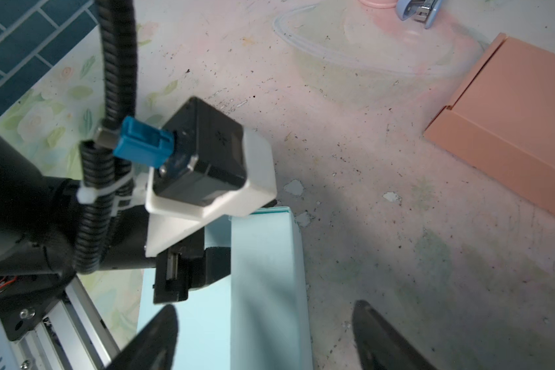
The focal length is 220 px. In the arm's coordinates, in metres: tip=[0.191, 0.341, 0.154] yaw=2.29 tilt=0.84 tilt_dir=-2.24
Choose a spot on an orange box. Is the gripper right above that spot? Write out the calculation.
Orange box: at (503, 123)
Where the gripper would land: (272, 304)
Gap right in the picture ≈ 0.200 m
Gap up in the picture ≈ 0.132 m
Picture right, in the arm's axes = (cos(yaw), sin(yaw)) = (cos(2.29), sin(2.29)) = (-0.659, 0.752)
Picture up, in the arm's axes = (-sin(yaw), cos(yaw)) = (-0.752, -0.659)
Move = gap right × picture right + gap up × picture up = 0.200 × (-0.659, 0.752) + 0.132 × (-0.752, -0.659) = (-0.231, 0.063) m
New position = tip + move = (0.191, 0.341) + (-0.231, 0.063) = (-0.040, 0.404) m
Distance to move = √((-0.231)² + 0.063²) = 0.239 m
Lined up (within 0.02 m)? 0.239 ≥ 0.02, so no
